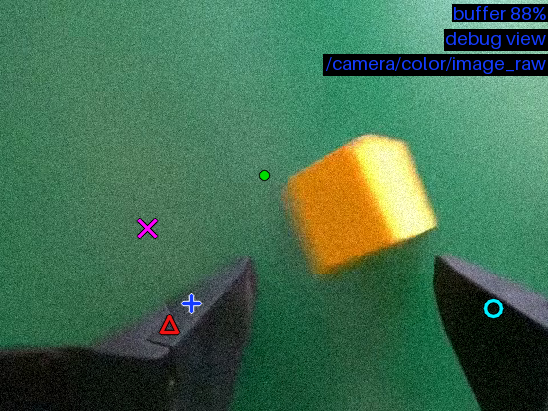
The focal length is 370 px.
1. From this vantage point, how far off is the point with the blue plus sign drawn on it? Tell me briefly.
About 7.8 centimeters from the camera.
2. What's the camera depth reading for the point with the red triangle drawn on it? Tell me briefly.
The depth is 6.9 centimeters.
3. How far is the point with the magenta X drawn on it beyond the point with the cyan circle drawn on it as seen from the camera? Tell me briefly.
Close to 5.1 centimeters.
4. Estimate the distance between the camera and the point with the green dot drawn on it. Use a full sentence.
The point with the green dot drawn on it sits about 12.6 centimeters away.
